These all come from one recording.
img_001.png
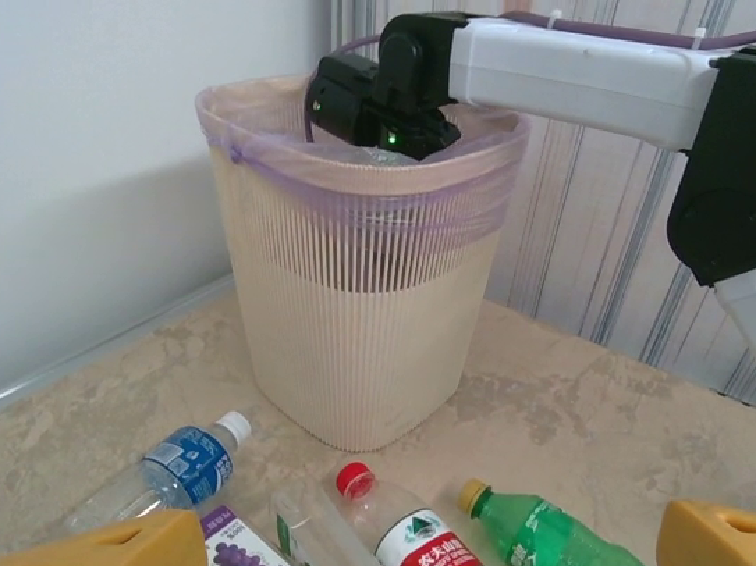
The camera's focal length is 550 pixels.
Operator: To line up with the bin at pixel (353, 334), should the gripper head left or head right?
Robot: left
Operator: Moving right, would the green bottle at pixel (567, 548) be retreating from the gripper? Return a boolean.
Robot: True
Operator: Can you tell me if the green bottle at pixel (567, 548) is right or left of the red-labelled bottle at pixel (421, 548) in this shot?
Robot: right
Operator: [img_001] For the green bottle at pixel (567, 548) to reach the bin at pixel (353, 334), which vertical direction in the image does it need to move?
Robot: up
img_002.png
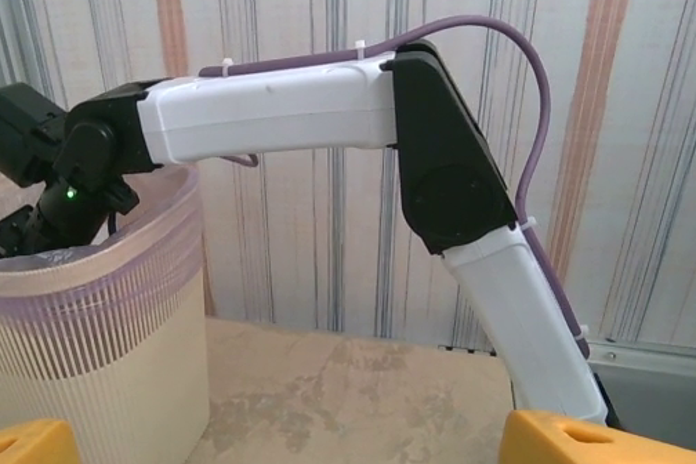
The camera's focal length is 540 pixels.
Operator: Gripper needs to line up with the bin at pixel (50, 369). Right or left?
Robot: left
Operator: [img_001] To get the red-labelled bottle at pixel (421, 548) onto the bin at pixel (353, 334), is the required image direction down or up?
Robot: up
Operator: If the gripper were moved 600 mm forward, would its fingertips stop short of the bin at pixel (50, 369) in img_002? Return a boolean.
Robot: False
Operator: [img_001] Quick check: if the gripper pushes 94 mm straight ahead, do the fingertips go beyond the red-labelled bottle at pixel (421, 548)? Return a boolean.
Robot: False
